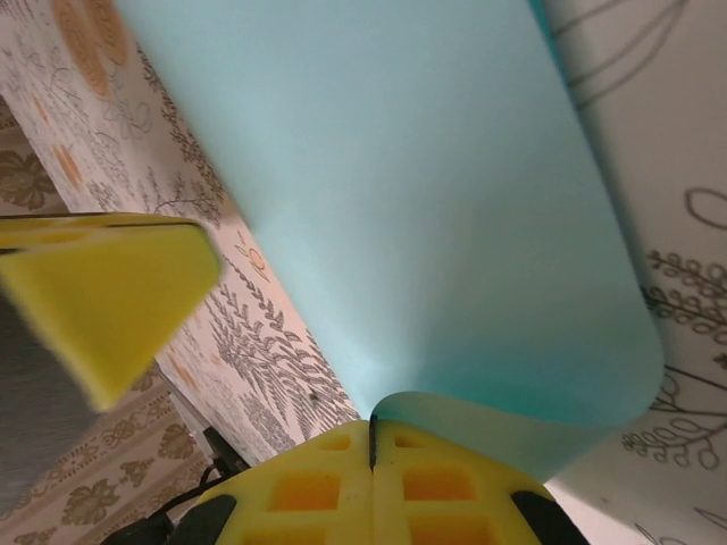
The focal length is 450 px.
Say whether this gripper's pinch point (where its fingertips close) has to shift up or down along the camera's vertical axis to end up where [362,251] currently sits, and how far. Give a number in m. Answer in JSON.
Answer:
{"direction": "up", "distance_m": 0.040}

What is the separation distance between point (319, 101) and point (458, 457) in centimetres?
6.5

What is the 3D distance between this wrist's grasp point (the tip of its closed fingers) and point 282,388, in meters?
0.105

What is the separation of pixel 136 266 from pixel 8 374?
2.9cm

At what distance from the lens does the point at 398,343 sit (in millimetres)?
97

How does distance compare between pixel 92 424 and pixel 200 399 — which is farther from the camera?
pixel 200 399

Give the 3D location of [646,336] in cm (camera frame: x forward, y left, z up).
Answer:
(5.5, -3.5, -0.8)

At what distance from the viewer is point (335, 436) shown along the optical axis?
82 millimetres

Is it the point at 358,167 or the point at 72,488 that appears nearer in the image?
the point at 358,167

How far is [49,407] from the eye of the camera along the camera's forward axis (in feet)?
0.279

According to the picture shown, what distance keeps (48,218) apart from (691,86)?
0.441 feet

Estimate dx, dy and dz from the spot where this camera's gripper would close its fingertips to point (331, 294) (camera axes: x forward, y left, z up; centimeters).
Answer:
(1.6, 1.0, 3.0)

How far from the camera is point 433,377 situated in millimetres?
92

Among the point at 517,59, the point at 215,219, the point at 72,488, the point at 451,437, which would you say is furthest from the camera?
the point at 72,488

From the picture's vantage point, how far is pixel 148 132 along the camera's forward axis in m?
0.158

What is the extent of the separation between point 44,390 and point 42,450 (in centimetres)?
1.4

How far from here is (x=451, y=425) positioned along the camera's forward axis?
7.6 centimetres

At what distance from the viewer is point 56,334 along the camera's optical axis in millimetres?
82

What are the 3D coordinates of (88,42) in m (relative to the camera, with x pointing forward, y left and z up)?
(0.160, 0.102, 0.084)

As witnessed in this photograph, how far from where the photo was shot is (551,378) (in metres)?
0.068

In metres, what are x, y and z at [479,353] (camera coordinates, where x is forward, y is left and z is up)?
(0.077, -0.020, -0.014)

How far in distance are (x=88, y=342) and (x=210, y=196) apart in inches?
2.78

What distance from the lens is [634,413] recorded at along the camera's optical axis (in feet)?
0.200

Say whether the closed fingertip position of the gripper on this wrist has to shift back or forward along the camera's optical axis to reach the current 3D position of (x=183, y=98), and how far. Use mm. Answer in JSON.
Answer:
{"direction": "forward", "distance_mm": 25}

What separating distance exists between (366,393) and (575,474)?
56mm

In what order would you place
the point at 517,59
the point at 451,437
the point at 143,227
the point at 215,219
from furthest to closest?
1. the point at 215,219
2. the point at 143,227
3. the point at 451,437
4. the point at 517,59

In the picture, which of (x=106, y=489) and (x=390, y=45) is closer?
(x=390, y=45)
